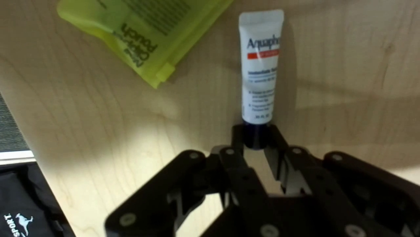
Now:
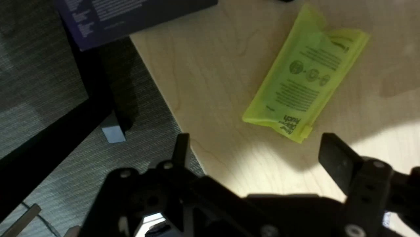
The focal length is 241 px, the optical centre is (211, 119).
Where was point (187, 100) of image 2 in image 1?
out of view
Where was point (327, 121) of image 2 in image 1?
[203, 69]
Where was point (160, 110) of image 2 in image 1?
hidden
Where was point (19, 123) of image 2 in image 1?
out of view
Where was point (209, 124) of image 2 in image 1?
[9, 10]
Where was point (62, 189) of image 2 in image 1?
out of view
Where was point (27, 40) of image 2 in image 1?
out of view
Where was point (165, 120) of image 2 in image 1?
hidden
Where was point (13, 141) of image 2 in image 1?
out of view
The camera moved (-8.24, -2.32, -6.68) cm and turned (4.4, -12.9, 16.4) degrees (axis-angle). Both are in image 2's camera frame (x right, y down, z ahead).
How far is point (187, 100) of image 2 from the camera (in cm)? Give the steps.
In image 1: out of view, so can't triangulate
Estimated depth ≈ 20.7 cm
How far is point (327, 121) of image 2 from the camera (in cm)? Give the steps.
In image 1: (203, 69)
Lens distortion: small
Without the rotation = (203, 69) rotated by (-4.4, 12.9, -16.4) degrees = (246, 84)
Parallax in x = 246 - 327 = -81 px
Pixels from centre = 246 - 211 = 35 px
Depth = (focal length * move right - pixels from centre * move ahead) / parallax = (241 * (-8.24) - 35 * (-6.68)) / (-81) = (-1985.84 - (-233.8)) / (-81) = -1752.04 / (-81) = 21.6 cm
